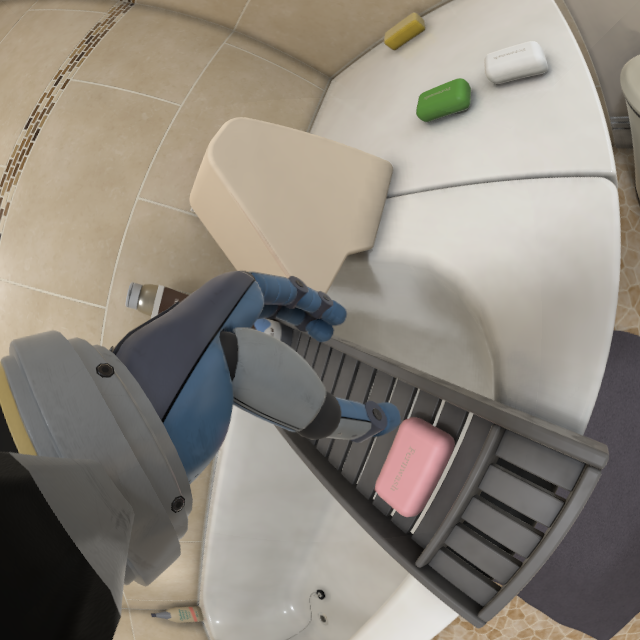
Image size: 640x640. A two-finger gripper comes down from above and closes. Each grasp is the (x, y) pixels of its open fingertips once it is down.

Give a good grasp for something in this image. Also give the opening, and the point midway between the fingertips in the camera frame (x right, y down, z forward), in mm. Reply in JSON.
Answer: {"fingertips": [[487, 82], [553, 67]], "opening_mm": 90, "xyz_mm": [224, -277, 172]}

